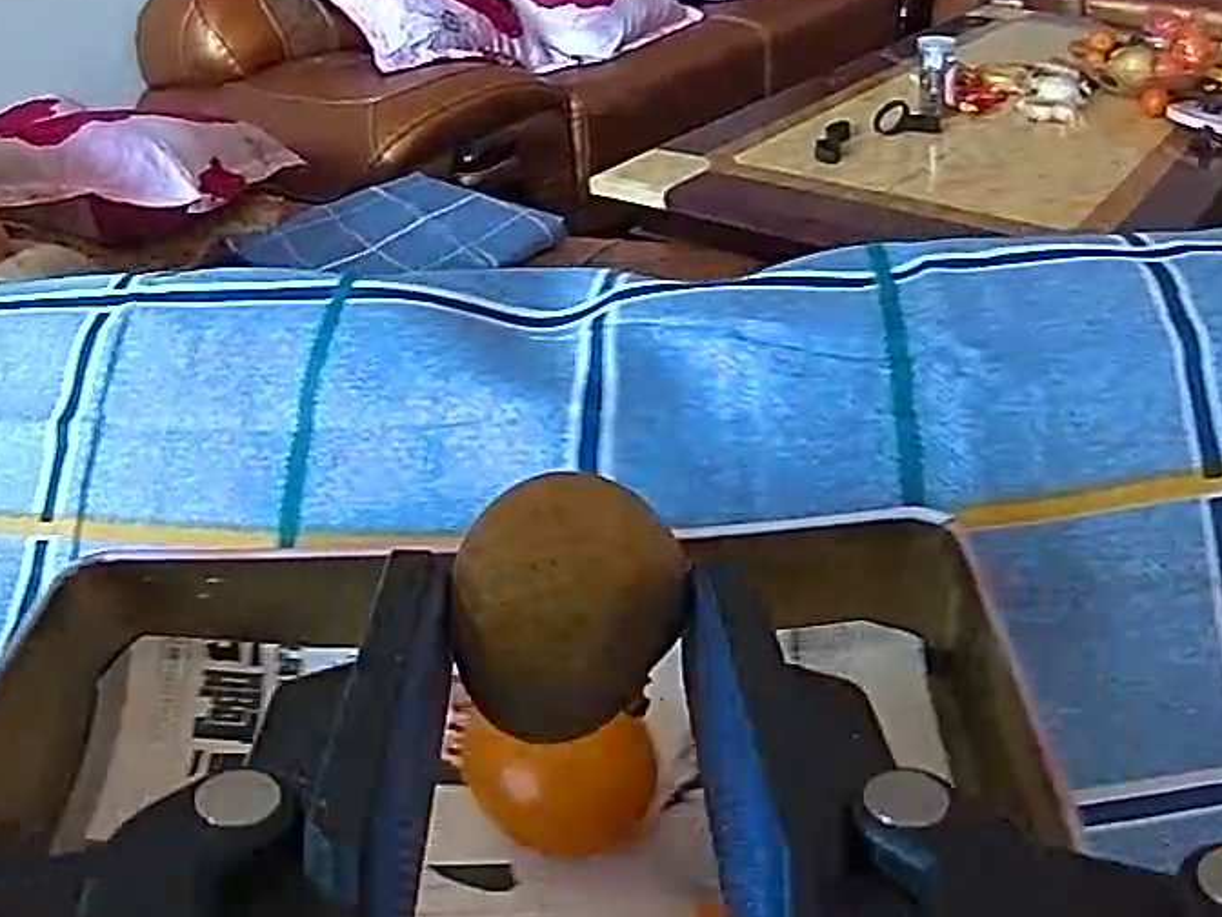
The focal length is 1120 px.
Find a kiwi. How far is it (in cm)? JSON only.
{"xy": [568, 581], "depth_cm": 11.2}
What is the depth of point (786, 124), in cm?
167.0
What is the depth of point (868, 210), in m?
1.338
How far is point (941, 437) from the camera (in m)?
0.261
